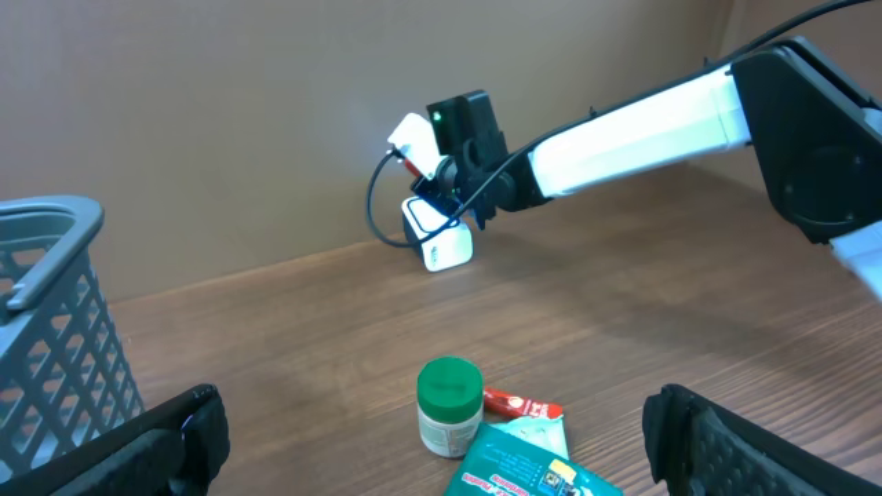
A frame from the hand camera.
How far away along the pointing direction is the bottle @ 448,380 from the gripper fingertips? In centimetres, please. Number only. 26.4
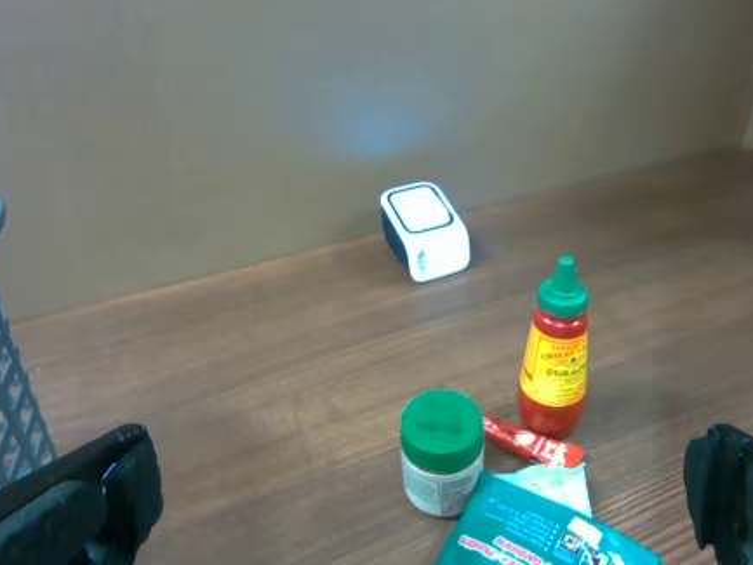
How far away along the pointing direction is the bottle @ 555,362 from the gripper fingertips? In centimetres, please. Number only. 31.3
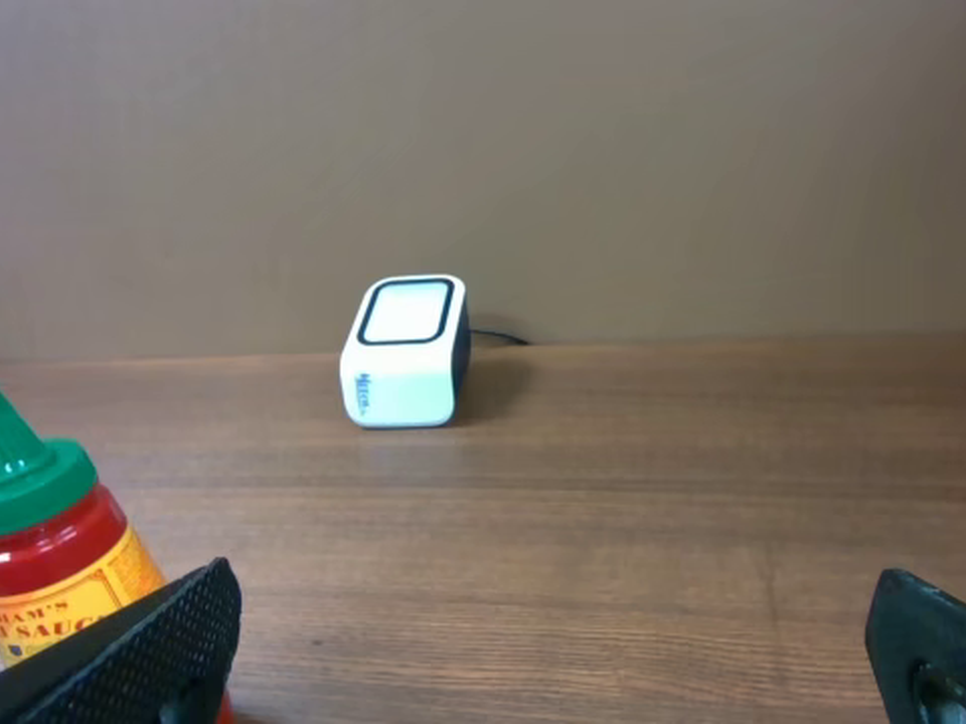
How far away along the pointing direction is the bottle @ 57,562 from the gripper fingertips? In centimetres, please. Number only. 8.6
